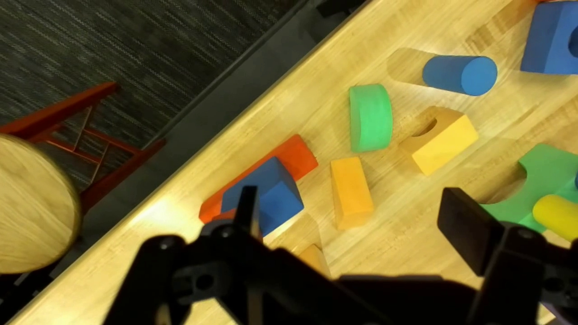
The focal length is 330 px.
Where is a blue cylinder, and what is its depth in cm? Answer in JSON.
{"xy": [460, 74], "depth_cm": 32.1}
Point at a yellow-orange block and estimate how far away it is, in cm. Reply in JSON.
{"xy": [352, 192], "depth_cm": 39.7}
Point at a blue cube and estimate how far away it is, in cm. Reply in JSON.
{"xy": [266, 196], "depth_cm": 30.1}
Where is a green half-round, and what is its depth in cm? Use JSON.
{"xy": [371, 118], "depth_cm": 36.4}
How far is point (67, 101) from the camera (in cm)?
92.7
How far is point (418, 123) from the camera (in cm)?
41.5
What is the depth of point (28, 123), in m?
0.746
